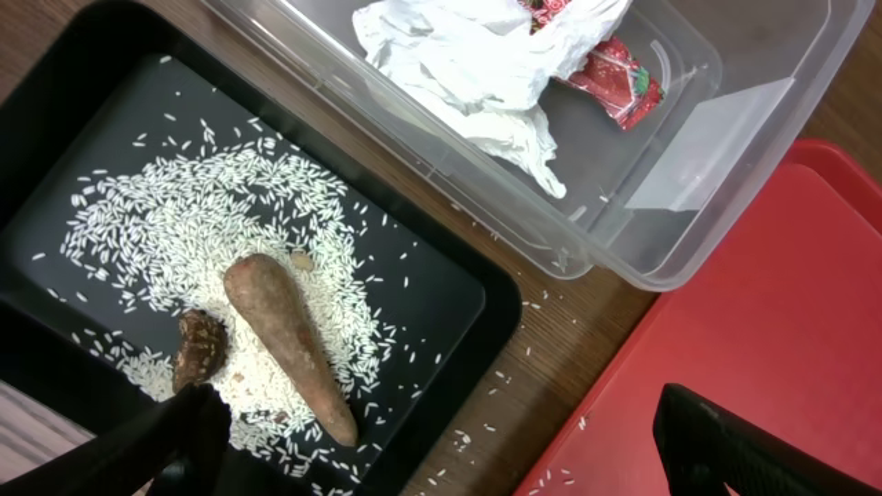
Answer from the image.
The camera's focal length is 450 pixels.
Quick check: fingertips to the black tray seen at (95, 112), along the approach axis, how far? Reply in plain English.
The fingertips would draw even with the black tray seen at (95, 112) after a forward move of 18.5 centimetres.
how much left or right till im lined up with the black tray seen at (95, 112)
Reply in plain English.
The left/right gap between the gripper fingers and the black tray seen at (95, 112) measures 19.4 centimetres to the left.
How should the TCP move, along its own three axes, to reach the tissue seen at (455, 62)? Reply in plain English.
The TCP reaches the tissue seen at (455, 62) after a tool-frame translation of 0.8 centimetres to the right, 5.6 centimetres up and 20.3 centimetres forward.
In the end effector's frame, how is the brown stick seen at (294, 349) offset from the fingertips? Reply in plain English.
Using the gripper's own axes, the move from the fingertips to the brown stick seen at (294, 349) is 7.9 centimetres to the left, 8.2 centimetres down and 12.2 centimetres forward.
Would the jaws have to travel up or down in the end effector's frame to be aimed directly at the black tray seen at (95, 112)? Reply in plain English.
To aim directly at the black tray seen at (95, 112), the end effector must shift, in its own frame, up.
